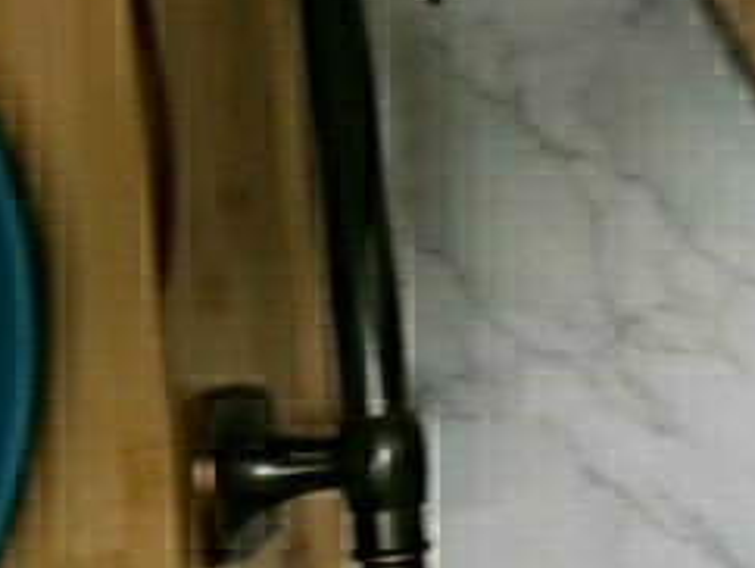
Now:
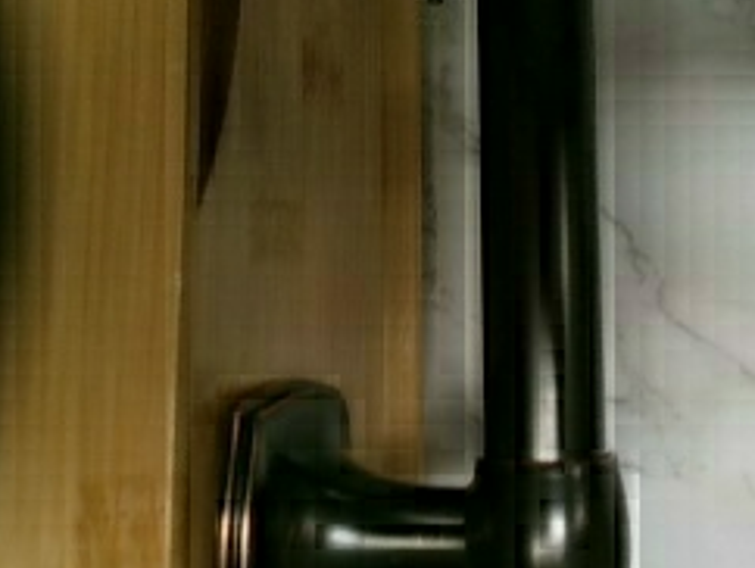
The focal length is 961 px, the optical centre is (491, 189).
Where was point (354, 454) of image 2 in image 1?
[274, 426]
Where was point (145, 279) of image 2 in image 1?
[142, 340]
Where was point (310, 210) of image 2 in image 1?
[234, 283]
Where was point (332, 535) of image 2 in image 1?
[259, 469]
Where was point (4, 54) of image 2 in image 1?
[54, 227]
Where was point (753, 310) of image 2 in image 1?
[536, 312]
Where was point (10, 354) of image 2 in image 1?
[75, 385]
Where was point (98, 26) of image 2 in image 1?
[104, 208]
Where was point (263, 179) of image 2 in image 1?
[202, 272]
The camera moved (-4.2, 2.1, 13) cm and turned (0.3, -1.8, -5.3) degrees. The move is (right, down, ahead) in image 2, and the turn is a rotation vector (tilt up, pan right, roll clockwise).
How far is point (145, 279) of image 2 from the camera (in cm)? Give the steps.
Match in image 1: (142, 340)
Lens distortion: small
Corrected for the turn = (142, 340) rotated by (-0.3, 1.8, 5.3) degrees = (163, 312)
Parallax in y = 312 − 279 = 33 px
Pixels from centre = 312 − 189 = 123 px
Depth = (focal length × move down − pixels from centre × move ahead) / parallax = (961 × 2.1 − 123 × 13) / 33 = (2018.1 − 1599) / 33 = 419.1 / 33 = 12.7 cm
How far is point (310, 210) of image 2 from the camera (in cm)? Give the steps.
Match in image 1: (234, 283)
Lens distortion: small
Corrected for the turn = (234, 283) rotated by (-0.3, 1.8, 5.3) degrees = (258, 265)
Parallax in y = 265 − 210 = 55 px
Pixels from centre = 265 − 189 = 76 px
Depth = (focal length × move down − pixels from centre × move ahead) / parallax = (961 × 2.1 − 76 × 13) / 55 = (2018.1 − 988) / 55 = 1030.1 / 55 = 18.7 cm
